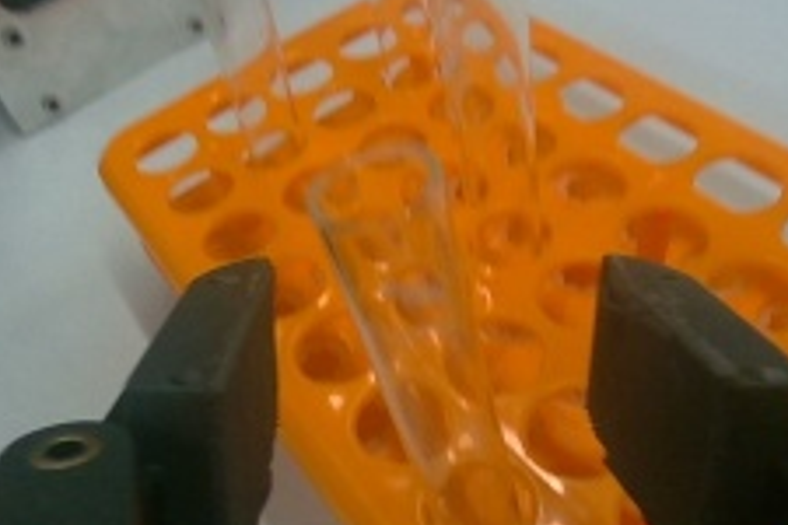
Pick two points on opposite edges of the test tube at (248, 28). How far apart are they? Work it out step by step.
True size ≈ 1.4 cm
Edge pixels: (209, 39), (270, 23)
Apparent size = √((270 - 209)² + (39 - 23)²) = 63 px
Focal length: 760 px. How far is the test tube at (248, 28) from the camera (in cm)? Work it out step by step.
Depth = focal length · true size / apparent size = 760 · 1.4 / 63 = 16.9 cm
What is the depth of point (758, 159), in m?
0.167
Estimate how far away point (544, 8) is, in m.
0.304
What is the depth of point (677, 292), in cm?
9.2
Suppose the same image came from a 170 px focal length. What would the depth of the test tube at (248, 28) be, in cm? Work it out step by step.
Depth = focal length · true size / apparent size = 170 · 1.4 / 63 = 3.8 cm
